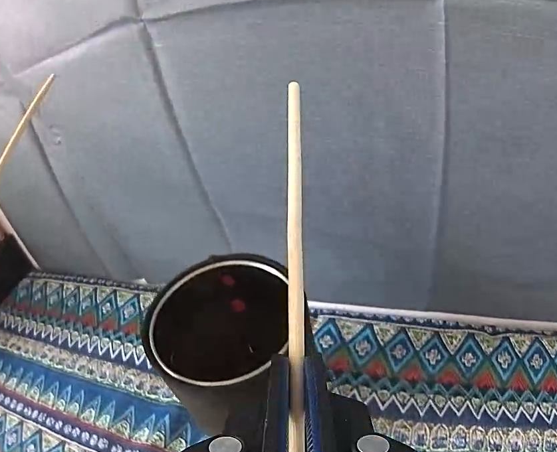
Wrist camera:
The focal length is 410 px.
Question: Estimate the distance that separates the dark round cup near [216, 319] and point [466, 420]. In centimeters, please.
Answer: ~23.8 cm

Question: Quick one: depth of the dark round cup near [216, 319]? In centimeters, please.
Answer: ~30.3 cm

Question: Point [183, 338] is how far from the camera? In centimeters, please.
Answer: ~28.6 cm

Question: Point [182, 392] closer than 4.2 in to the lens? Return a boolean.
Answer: false

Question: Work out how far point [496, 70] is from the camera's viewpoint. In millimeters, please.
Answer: ~223 mm

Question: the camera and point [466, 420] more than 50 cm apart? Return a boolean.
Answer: false

